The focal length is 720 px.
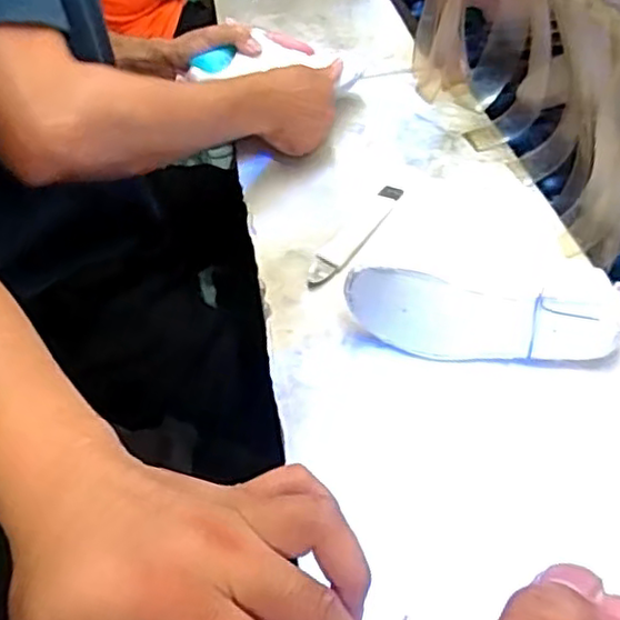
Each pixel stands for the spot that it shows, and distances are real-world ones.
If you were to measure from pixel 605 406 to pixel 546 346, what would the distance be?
5.9cm

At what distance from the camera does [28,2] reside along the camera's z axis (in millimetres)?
541

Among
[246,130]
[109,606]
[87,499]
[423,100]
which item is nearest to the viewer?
[109,606]

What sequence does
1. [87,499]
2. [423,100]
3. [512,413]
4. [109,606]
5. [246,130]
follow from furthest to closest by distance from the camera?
[423,100], [246,130], [512,413], [87,499], [109,606]

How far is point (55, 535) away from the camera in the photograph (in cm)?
28.6

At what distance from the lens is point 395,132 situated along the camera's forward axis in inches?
32.76

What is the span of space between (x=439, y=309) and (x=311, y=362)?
11.3cm

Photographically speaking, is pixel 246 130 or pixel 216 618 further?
pixel 246 130

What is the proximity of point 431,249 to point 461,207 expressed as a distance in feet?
0.248

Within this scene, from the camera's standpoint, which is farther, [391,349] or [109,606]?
[391,349]

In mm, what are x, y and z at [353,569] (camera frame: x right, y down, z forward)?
(17, 102, 293)

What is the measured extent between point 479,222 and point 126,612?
541 millimetres

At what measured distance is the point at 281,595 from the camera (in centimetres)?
28.0

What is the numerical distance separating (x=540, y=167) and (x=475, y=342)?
0.896 ft

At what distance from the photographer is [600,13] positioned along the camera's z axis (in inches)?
23.21

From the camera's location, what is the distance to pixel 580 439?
1.736 feet

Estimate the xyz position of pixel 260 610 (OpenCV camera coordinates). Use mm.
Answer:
(-19, 113, 278)

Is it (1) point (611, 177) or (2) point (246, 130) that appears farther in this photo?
(2) point (246, 130)

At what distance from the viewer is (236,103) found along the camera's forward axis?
675 mm

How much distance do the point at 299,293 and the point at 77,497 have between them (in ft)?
1.233

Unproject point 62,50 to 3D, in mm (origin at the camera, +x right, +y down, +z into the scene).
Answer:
(-194, -204, 554)

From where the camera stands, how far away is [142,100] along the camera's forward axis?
577mm

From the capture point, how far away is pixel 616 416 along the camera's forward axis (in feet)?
1.753
